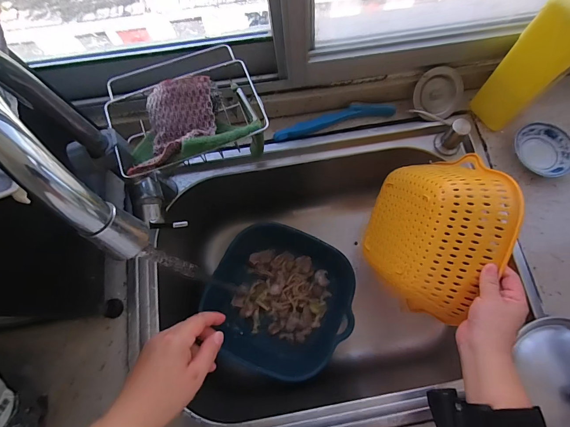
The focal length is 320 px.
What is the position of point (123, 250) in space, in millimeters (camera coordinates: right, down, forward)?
(-109, 25, 231)

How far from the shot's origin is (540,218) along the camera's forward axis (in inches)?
18.96

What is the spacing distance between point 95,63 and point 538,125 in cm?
69.6

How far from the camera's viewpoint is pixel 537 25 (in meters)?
0.373

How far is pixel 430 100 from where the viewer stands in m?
0.533

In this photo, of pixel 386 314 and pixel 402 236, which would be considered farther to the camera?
pixel 386 314

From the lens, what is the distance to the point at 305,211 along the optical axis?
0.713 meters

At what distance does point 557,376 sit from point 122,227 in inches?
22.02

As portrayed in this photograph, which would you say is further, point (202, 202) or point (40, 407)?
point (202, 202)

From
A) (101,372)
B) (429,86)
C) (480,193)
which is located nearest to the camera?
(480,193)

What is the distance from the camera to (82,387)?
46.6 centimetres

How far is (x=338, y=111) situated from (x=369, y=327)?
0.477 metres

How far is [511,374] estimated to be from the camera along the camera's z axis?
1.037 feet

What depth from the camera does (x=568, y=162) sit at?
0.482 m

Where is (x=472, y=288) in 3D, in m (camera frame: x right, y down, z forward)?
(0.239, 0.095, 0.389)

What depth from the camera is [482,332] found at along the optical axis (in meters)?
0.334

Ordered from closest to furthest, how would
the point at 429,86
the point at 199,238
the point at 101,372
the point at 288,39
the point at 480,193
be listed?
the point at 480,193
the point at 288,39
the point at 101,372
the point at 429,86
the point at 199,238

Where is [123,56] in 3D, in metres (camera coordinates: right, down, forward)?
(-0.234, -0.230, 0.494)

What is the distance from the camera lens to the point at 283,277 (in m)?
0.663

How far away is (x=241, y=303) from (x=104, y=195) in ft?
1.034

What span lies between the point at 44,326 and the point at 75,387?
0.093m

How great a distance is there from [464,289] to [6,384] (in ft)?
1.817

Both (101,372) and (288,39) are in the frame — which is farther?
(101,372)
